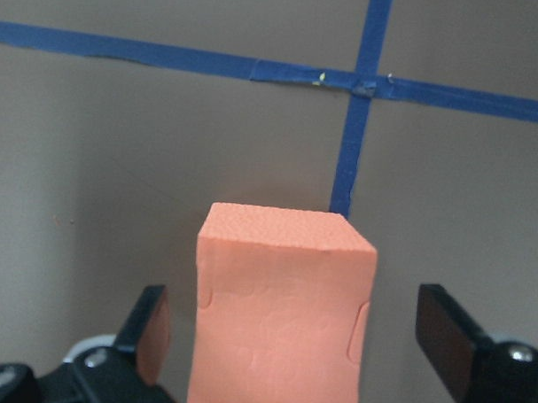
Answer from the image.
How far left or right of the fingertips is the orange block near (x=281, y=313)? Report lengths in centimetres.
left by 0.5cm

